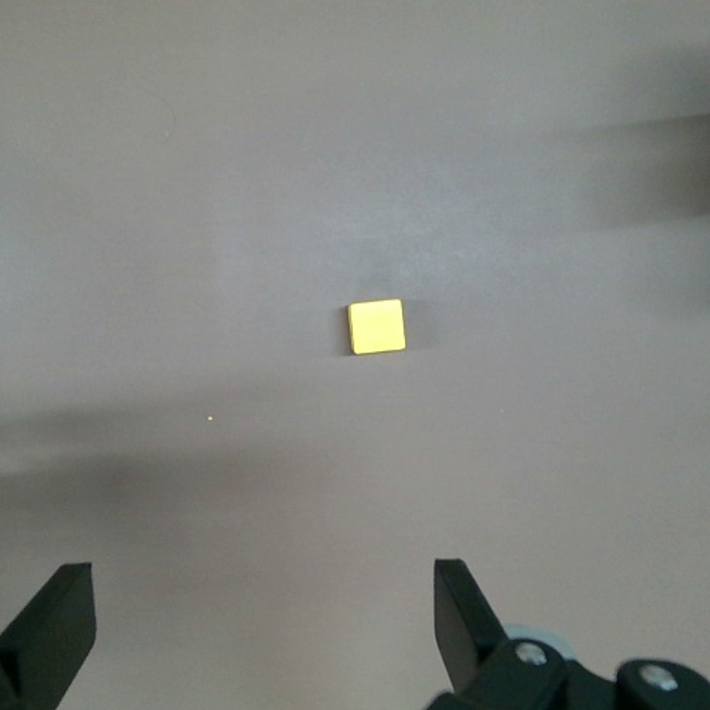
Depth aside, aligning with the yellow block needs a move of 8.9 centimetres right and 4.7 centimetres up.
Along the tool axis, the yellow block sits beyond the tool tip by 41.7 centimetres.
